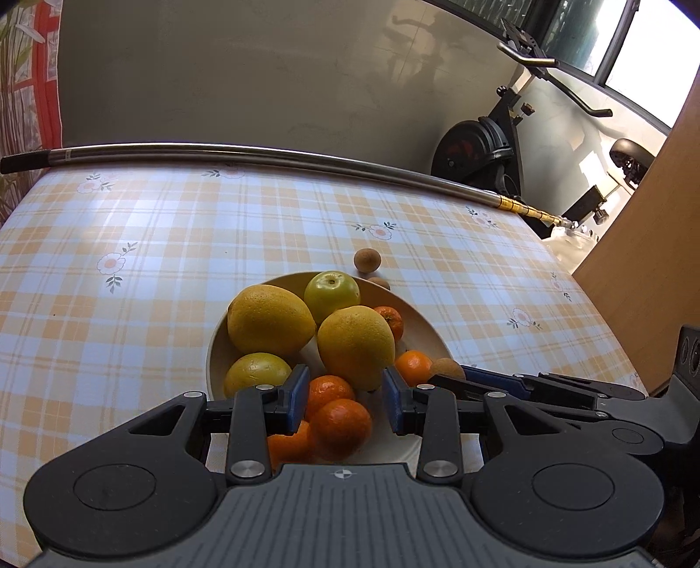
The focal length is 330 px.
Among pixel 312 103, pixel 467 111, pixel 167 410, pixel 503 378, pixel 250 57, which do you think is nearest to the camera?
pixel 167 410

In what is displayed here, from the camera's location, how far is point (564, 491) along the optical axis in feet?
0.15

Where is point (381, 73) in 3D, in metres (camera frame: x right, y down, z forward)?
(0.164, -0.987, 1.207)

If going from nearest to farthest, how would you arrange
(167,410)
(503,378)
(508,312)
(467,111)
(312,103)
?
(167,410) → (503,378) → (508,312) → (312,103) → (467,111)

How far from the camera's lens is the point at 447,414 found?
0.08 metres

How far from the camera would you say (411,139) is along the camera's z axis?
149.8cm

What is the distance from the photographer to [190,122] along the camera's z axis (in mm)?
1178

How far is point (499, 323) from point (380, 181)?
1.013 ft

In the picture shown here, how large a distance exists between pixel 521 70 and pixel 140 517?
1.92 metres

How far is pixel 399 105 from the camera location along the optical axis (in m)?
1.35

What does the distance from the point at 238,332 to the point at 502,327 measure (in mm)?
298

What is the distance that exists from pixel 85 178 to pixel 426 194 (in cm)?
55.4

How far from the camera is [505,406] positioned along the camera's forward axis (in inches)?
3.39

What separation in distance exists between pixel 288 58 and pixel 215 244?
1.20m

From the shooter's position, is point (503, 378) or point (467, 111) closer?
point (503, 378)

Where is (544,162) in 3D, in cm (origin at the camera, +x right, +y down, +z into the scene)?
(88.7, -59.1, 117.5)

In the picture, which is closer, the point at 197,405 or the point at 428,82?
the point at 197,405

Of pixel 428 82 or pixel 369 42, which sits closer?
pixel 369 42

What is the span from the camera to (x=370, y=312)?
0.23 metres

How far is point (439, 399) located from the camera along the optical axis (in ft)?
0.31

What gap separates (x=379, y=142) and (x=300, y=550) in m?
1.66

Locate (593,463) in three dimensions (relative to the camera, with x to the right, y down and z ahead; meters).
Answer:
(0.056, 0.038, 0.050)

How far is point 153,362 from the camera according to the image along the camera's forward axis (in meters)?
0.22
